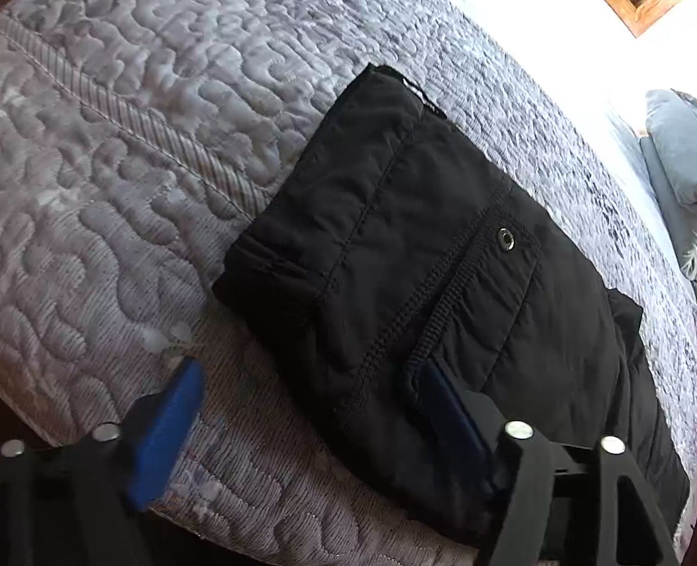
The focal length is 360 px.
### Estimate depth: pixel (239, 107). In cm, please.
17.6

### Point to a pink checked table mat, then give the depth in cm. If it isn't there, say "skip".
skip

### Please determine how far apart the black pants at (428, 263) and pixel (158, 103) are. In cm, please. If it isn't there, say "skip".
16.6

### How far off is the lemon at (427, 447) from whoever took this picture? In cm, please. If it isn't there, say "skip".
skip

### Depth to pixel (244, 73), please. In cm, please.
18.2

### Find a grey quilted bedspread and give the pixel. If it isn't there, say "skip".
(92, 114)

